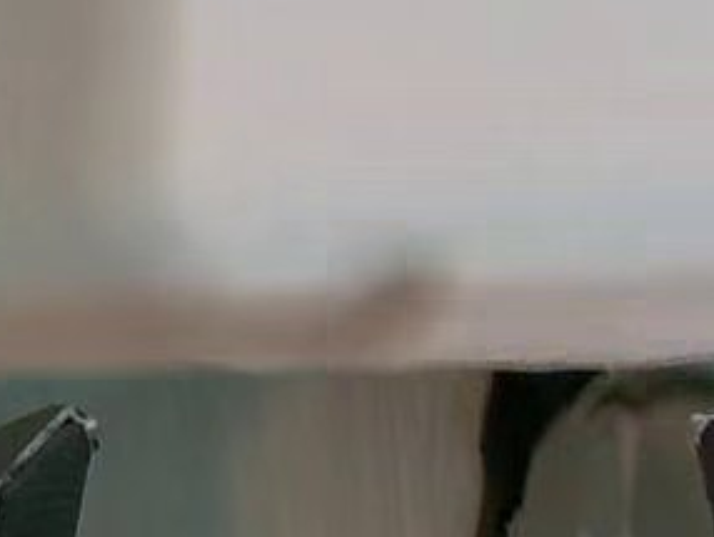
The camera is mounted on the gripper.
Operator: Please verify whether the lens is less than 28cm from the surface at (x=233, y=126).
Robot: Yes
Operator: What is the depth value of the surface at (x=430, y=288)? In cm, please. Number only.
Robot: 20.2
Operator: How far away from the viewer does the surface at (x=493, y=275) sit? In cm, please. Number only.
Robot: 19.9
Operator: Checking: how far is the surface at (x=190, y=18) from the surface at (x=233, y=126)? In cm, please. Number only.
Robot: 2.0
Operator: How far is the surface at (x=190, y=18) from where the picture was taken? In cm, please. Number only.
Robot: 18.0
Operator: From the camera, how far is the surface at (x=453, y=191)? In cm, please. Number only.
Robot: 18.7
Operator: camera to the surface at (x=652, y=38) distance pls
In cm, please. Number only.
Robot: 17.8
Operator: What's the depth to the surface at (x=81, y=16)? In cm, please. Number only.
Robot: 18.1
